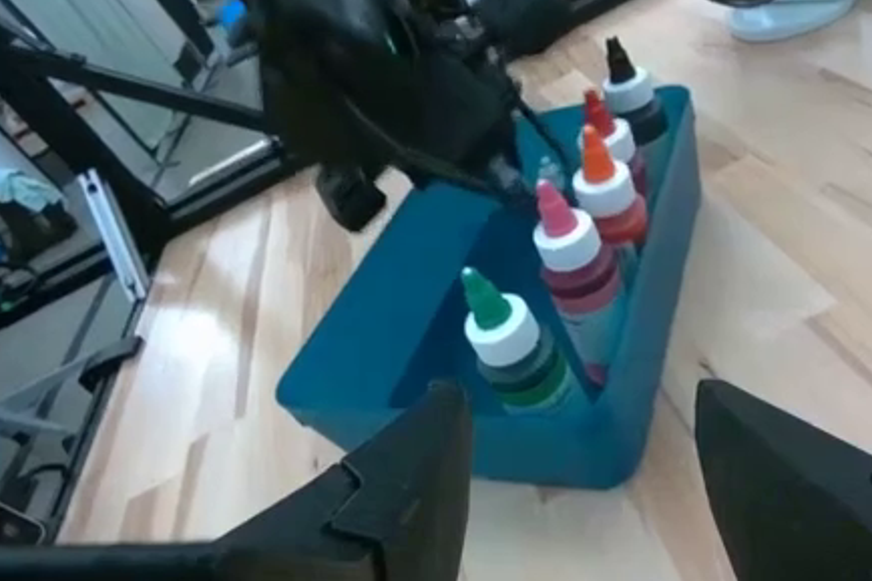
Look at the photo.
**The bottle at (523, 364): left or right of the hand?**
Left, I think.

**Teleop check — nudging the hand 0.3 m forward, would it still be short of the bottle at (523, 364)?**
No.

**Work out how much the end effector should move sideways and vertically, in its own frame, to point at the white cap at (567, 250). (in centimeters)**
Move 0.7 cm to the right and 2.3 cm down.

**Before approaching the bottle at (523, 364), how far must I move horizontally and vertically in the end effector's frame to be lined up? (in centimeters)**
Aligning the claw with the bottle at (523, 364) in the gripper frame takes 1.1 cm to the left and 6.3 cm down.

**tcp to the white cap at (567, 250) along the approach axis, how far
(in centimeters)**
About 16.2 cm.

